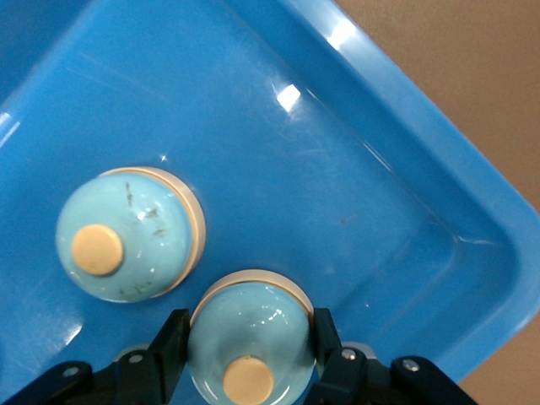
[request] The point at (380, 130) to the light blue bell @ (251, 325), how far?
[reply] Around 10.0 centimetres.
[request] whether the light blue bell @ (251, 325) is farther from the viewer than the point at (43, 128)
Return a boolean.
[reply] False
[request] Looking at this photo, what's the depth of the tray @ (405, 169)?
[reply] Roughly 15.2 centimetres from the viewpoint.
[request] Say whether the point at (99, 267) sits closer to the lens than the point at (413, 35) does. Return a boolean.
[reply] True
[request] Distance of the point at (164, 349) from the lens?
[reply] 12.0 centimetres.
